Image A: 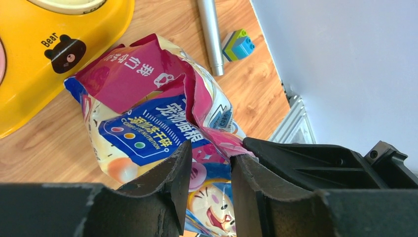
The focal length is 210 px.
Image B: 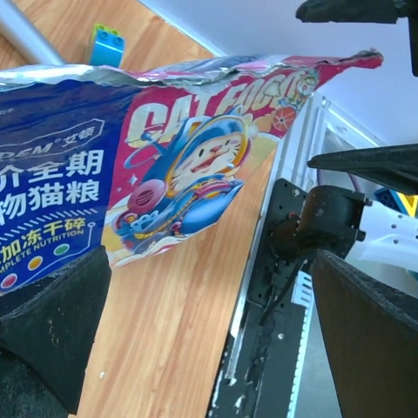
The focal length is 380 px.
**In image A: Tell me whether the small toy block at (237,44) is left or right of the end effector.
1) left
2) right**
2

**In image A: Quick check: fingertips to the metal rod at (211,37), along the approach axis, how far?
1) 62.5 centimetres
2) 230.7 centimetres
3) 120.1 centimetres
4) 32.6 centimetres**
4

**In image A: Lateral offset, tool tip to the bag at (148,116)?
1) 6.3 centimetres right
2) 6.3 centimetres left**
2

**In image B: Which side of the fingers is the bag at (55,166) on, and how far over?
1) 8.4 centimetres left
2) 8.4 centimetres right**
1

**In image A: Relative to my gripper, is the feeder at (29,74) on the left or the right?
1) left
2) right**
1

